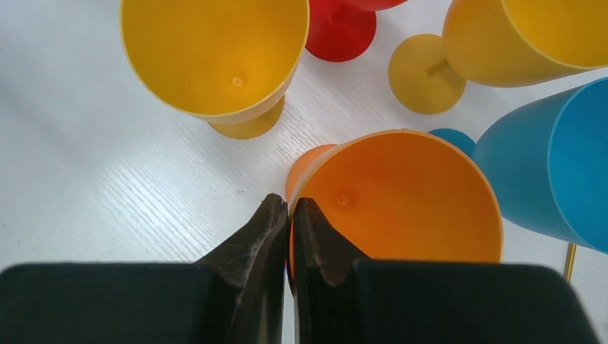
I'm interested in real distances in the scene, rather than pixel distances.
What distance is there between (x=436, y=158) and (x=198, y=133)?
0.222 metres

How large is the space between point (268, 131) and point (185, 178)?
0.083m

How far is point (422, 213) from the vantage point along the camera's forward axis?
6.39 inches

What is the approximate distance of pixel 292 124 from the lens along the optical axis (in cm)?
31.7

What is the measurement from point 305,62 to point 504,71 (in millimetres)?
170

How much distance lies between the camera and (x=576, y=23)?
202 millimetres

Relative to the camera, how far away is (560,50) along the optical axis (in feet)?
0.691

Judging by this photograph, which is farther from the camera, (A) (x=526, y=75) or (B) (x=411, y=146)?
(A) (x=526, y=75)

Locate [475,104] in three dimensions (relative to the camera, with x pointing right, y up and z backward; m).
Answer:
(0.160, 0.063, -0.334)

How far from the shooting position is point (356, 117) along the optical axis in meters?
0.322

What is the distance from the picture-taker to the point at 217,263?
79 millimetres

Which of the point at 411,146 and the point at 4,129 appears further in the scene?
the point at 4,129

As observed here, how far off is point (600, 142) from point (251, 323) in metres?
0.239

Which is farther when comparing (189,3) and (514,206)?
(514,206)

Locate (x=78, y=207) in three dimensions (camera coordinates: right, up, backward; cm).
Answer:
(-19.3, -3.0, -29.9)

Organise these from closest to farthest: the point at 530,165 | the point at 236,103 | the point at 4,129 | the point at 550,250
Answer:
the point at 530,165 < the point at 236,103 < the point at 4,129 < the point at 550,250

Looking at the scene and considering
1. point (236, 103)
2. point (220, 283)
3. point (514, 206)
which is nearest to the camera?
point (220, 283)

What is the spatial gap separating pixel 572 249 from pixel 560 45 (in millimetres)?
224

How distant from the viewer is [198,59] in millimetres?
213

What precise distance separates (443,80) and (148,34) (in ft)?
0.855

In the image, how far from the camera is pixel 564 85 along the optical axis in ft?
1.123

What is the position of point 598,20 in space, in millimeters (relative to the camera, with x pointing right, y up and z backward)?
(158, 81, -190)

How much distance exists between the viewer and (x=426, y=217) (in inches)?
6.35
